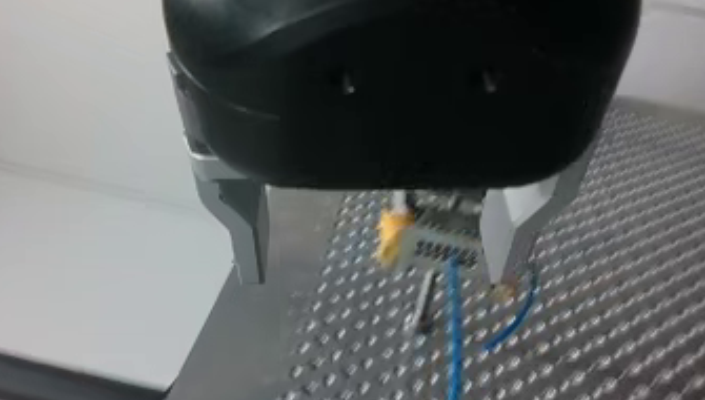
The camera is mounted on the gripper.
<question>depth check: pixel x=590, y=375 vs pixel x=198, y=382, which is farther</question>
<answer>pixel x=590, y=375</answer>
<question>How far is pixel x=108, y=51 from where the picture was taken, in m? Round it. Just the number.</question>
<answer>1.4</answer>
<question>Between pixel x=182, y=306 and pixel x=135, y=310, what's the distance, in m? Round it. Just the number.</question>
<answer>0.1</answer>
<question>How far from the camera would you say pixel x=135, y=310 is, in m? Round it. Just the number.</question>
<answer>1.3</answer>
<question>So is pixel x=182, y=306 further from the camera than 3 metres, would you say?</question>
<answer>no</answer>
